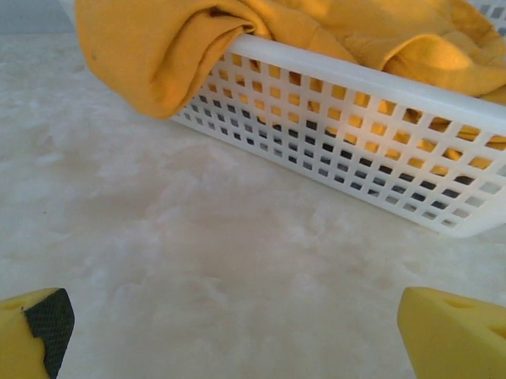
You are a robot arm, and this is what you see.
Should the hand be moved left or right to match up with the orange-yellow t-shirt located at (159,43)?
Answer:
Going by the photo, left.
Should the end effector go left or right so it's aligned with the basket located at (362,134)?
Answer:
Right, that's it.
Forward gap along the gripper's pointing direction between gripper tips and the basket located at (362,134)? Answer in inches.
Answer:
It's 3.3 inches.
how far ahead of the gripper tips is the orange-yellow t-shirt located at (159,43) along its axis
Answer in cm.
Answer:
It's 8.6 centimeters.
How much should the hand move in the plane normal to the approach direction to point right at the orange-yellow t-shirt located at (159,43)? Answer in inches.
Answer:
Move 1.3 inches left and 2.5 inches up.
